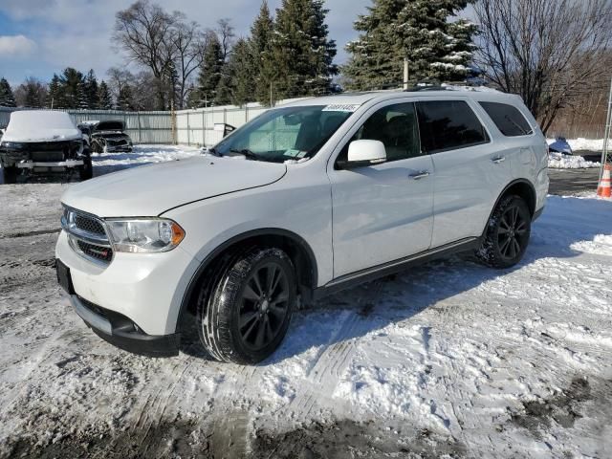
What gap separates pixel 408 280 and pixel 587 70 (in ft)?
78.2

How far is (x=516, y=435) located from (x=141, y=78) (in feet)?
215

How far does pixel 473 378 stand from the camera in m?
2.98

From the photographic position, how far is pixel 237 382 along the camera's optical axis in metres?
2.94

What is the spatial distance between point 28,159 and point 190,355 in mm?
10282

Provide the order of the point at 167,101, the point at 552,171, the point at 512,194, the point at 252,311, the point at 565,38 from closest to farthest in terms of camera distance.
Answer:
the point at 252,311 < the point at 512,194 < the point at 552,171 < the point at 565,38 < the point at 167,101

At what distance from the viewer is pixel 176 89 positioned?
57.0 meters

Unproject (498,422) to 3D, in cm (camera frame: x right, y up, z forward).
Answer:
(103, -103, 258)

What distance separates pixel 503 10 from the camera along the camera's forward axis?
73.4 ft

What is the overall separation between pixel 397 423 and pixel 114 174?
2.57 meters

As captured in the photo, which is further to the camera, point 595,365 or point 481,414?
point 595,365

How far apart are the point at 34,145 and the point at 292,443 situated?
11.4 metres

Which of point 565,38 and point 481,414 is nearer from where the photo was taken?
point 481,414

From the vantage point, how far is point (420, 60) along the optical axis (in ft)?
71.8

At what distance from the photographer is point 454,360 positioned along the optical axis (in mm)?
3189

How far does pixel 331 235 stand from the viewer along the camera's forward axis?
3328mm

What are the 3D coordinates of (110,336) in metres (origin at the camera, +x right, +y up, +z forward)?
(-1.13, -0.62, 2.78)

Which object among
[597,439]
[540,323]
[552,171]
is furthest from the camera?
[552,171]

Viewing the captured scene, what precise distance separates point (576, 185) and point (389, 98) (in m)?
11.1

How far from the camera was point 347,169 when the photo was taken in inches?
135

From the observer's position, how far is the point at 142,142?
35719 mm

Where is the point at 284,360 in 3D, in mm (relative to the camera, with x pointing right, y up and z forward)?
(-143, -867, 3197)

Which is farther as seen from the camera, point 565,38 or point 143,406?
point 565,38
